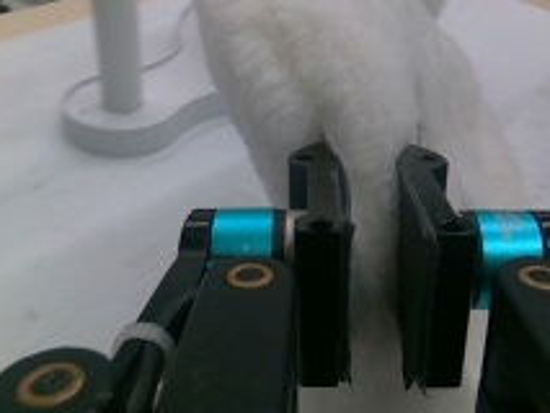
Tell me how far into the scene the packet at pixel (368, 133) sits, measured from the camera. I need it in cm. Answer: I don't see the packet anywhere in the frame.
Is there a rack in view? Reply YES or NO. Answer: NO
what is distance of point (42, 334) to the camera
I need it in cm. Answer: Looks like 19.4cm.
